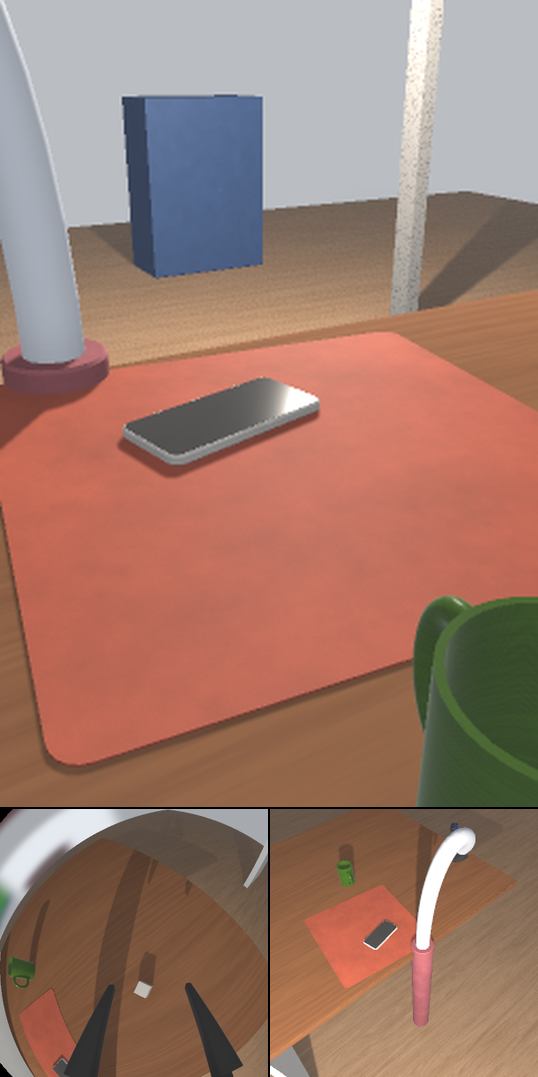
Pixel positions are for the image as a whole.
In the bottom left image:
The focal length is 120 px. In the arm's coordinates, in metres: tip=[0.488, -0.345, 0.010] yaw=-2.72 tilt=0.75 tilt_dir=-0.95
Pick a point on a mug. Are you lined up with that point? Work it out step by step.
Mug: at (22, 969)
Where the gripper would land if lowered straight down: (157, 984)
Offset right in the image ≈ -0.431 m
Offset up in the image ≈ 0.002 m
Image right, in the arm's axes = (cos(yaw), sin(yaw)) = (cos(-2.72), sin(-2.72)) = (-0.912, -0.409)
Image up, in the arm's axes = (-sin(yaw), cos(yaw)) = (0.409, -0.912)
Move = offset right × image right + offset up × image up = -0.431 × (-0.912, -0.409) + 0.002 × (0.409, -0.912) = (0.394, 0.174) m
Goal = tip + move = (0.488, -0.345) + (0.394, 0.174) = (0.882, -0.171) m
Length of the move = √(0.394² + 0.174²) = 0.431 m
Lined up (within 0.02 m)? 0.431 ≥ 0.02, so no
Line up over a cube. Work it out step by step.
Cube: at (143, 989)
Where the gripper would land if lowered straight down: (157, 984)
Offset right in the image ≈ -0.023 m
Offset up in the image ≈ -0.006 m
Image right, in the arm's axes = (cos(yaw), sin(yaw)) = (cos(-2.72), sin(-2.72)) = (-0.912, -0.409)
Image up, in the arm's axes = (-sin(yaw), cos(yaw)) = (0.409, -0.912)
Move = offset right × image right + offset up × image up = -0.023 × (-0.912, -0.409) + (-0.006) × (0.409, -0.912) = (0.019, 0.015) m
Goal = tip + move = (0.488, -0.345) + (0.019, 0.015) = (0.507, -0.330) m
Length of the move = √(0.019² + 0.015²) = 0.024 m
Lined up before the move (within 0.02 m)? 0.024 ≥ 0.02, so no
